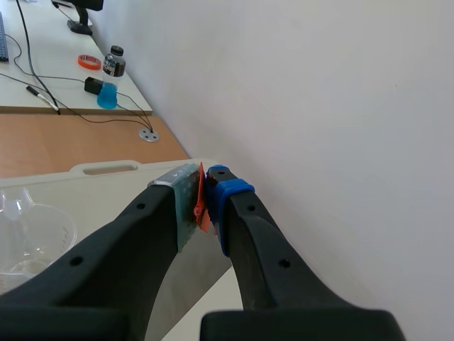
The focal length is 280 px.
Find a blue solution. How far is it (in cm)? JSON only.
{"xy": [108, 95], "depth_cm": 99.5}
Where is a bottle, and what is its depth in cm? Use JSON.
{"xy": [114, 64], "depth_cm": 91.2}
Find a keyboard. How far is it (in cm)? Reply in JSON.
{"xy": [2, 57], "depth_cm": 94.3}
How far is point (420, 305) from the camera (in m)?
0.535
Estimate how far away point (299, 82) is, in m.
0.670
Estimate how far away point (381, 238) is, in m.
0.573
